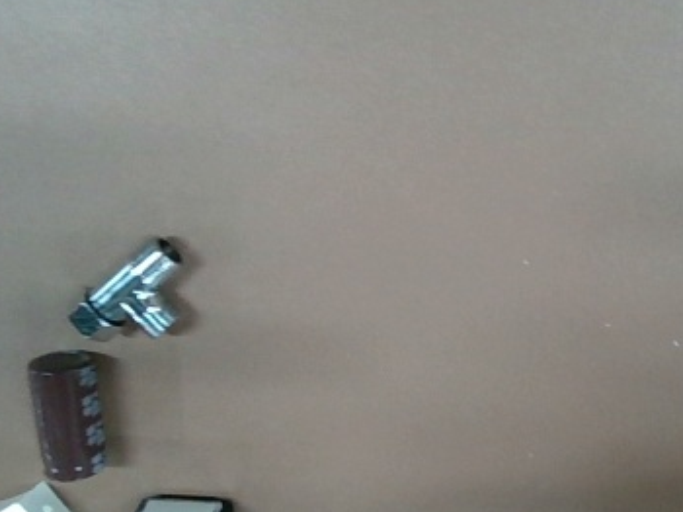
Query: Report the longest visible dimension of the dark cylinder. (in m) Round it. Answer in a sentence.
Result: The object referred to as the dark cylinder is roughly 0.06 metres long.
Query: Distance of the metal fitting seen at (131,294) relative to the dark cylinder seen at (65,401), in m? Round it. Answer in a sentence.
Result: The dark cylinder seen at (65,401) and the metal fitting seen at (131,294) are 0.07 metres apart.
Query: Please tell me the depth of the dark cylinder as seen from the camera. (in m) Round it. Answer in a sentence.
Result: The distance from the camera to the dark cylinder is 0.37 metres.
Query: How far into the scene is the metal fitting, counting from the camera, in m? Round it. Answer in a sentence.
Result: In camera coordinates, the metal fitting has a depth of 0.36 metres.
